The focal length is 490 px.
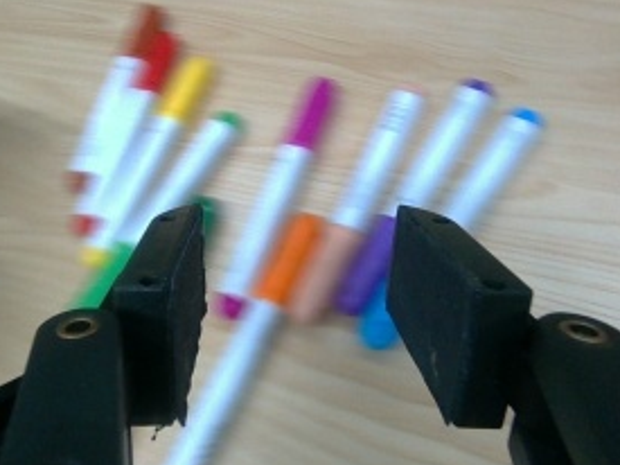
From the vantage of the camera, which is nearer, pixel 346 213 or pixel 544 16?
pixel 346 213

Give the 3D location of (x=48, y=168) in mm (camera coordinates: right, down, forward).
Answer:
(-156, -38, 275)

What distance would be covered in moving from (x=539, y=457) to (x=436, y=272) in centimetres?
3.1

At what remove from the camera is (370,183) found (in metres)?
0.234

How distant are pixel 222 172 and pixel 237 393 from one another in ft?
0.379

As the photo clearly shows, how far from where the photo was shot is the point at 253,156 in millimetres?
263

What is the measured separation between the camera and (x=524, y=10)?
0.283 metres

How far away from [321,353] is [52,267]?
0.487 feet

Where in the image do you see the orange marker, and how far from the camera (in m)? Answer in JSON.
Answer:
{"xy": [285, 262], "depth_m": 0.220}

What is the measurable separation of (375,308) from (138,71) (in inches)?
7.62

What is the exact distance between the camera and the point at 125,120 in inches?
10.42

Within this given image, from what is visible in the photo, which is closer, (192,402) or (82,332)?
(82,332)

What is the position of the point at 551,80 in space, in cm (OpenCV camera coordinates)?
(12.1, -7.7, 26.2)

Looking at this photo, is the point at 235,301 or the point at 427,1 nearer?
the point at 235,301

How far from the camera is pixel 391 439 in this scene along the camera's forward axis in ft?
0.664

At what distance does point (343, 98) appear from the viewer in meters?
0.272

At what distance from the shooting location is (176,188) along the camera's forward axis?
24.4cm

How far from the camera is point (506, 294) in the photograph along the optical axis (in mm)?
75
